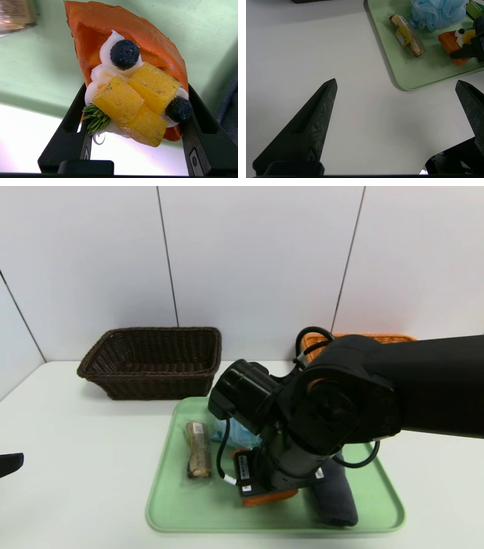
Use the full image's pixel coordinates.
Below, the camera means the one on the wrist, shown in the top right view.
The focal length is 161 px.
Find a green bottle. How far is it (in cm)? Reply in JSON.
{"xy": [476, 7], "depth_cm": 42.6}
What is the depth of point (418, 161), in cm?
32.2
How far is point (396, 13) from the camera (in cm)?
40.8
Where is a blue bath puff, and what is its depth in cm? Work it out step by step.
Pixel: (436, 12)
Opposite edges: (411, 15), (465, 15)
Apparent span = 465 - 411 = 54 px
Physical span ≈ 12.3 cm
Depth = focal length × physical span / apparent span = 161 × 12.3 / 54 = 36.7 cm
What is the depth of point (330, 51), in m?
0.347
